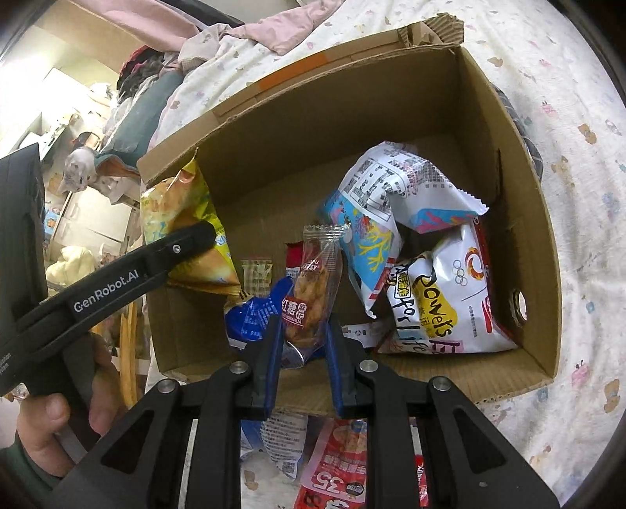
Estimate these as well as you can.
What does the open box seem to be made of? It seems to be made of brown cardboard.
Compute the norm of the vector from the blue-and-white bag at [382, 208] to the white bag at [450, 298]. Use inches. A rough figure will do. 2 inches
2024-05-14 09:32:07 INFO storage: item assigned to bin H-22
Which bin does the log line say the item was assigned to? The item was assigned to bin H-22.
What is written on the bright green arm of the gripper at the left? The arm is black, not green; it reads "genrobotics".
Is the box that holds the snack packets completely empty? No, it has packets in it.
Is the spot at [128, 334] more distant from the camera than 20 inches? yes
